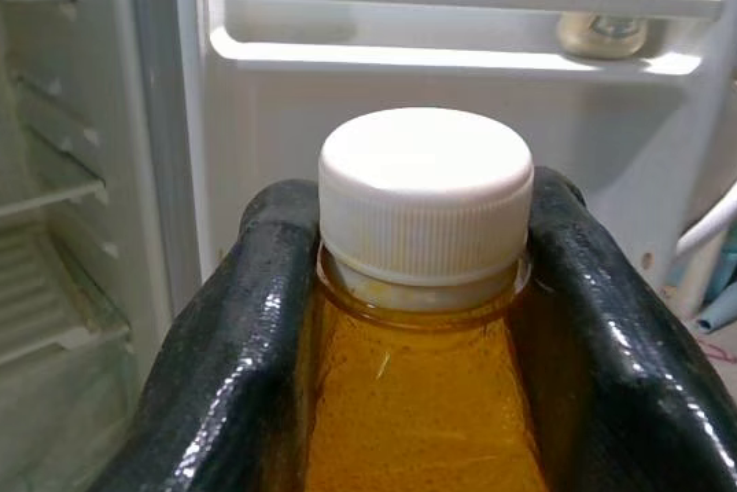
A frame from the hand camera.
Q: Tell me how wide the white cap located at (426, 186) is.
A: Just about 1.0 inches.
